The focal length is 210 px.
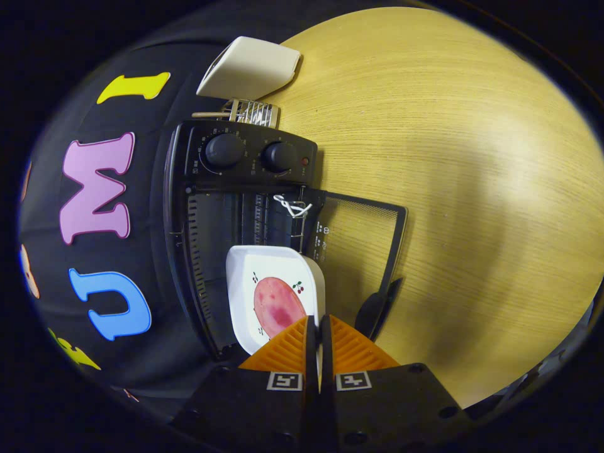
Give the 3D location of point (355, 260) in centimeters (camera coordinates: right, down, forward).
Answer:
(6.8, 5.1, 25.7)

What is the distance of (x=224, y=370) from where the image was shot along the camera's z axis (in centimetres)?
6.2

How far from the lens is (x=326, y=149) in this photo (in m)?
0.276

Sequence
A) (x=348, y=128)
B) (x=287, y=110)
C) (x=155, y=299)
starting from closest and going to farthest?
(x=348, y=128) → (x=287, y=110) → (x=155, y=299)

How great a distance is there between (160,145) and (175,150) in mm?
565

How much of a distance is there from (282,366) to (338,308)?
236 mm

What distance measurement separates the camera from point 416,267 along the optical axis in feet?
0.637

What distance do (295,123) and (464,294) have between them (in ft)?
1.243

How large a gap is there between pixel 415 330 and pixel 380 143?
0.858ft

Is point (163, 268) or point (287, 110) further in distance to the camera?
point (163, 268)

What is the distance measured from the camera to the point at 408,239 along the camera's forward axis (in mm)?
199

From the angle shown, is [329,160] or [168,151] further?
[329,160]

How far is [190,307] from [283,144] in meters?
0.226

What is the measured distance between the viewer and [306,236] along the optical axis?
260mm

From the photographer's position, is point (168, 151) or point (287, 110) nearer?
point (168, 151)

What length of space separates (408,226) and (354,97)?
206mm

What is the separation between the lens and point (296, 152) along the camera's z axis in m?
0.212

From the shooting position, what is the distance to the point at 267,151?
20.0cm

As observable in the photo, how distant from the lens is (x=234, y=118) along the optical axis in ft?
1.120

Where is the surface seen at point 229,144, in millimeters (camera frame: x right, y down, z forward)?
(-66, -84, 164)

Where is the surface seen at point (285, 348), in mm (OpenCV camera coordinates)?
(-11, 77, 96)

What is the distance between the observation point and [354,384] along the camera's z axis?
53 mm

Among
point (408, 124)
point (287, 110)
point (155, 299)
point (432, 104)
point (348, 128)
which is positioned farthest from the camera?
point (155, 299)
